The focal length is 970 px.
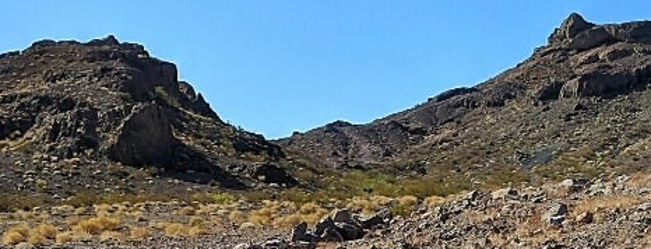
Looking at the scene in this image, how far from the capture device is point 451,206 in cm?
2366

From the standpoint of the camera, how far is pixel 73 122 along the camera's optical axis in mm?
66824

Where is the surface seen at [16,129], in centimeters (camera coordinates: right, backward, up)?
(-2127, -6957, -44)

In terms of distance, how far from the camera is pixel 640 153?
233ft

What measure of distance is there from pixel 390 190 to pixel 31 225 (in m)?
26.4

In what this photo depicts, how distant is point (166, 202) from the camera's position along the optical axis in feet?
177

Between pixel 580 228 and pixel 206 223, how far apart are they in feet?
77.9

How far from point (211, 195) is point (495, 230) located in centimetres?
3877

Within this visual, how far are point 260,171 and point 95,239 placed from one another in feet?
117

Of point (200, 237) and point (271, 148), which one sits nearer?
point (200, 237)

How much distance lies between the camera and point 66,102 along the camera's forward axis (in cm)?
7395

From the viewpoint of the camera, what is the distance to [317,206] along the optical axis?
155 ft

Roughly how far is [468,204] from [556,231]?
547 centimetres

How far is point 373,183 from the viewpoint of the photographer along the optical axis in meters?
67.4

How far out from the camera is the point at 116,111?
68.5m

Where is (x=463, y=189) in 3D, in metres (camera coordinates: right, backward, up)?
(9.06, -62.93, -4.26)

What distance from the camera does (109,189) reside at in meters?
57.3

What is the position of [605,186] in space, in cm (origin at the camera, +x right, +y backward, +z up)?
(687, -2317, -151)

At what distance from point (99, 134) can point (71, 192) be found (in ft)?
35.6
